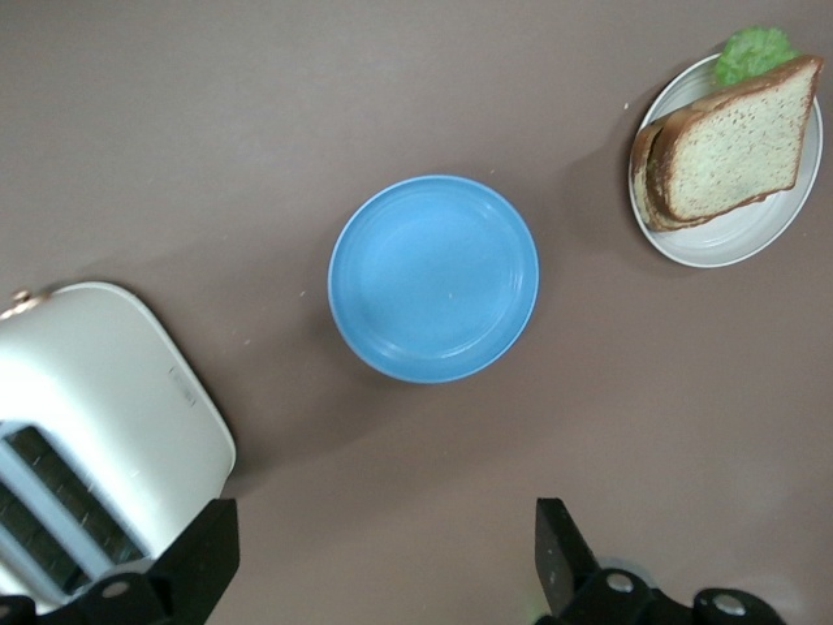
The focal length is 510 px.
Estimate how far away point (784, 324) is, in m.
0.57
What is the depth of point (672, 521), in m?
0.64
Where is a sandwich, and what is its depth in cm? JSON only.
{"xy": [719, 155], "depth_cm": 42.1}
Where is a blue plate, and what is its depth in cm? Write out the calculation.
Pixel: (435, 261)
Edges: (328, 279), (538, 279)
Size in pixels = 538 - 328 = 210 px
Physical size ≈ 20.0 cm
Distance from the camera = focal length * physical size / size in pixels = 510 * 20.0 / 210 = 48.6 cm
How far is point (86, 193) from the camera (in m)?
0.43
